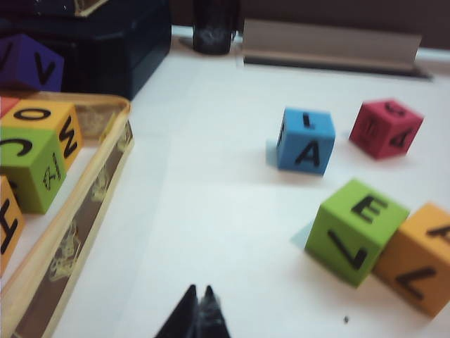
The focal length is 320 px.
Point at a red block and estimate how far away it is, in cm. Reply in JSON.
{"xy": [387, 126], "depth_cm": 36.0}
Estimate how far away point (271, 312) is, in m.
0.223
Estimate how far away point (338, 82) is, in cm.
56.9
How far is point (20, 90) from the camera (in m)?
0.332
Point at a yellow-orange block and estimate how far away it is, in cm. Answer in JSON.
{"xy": [57, 116], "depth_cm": 29.7}
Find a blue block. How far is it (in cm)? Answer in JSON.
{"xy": [306, 137], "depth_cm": 32.2}
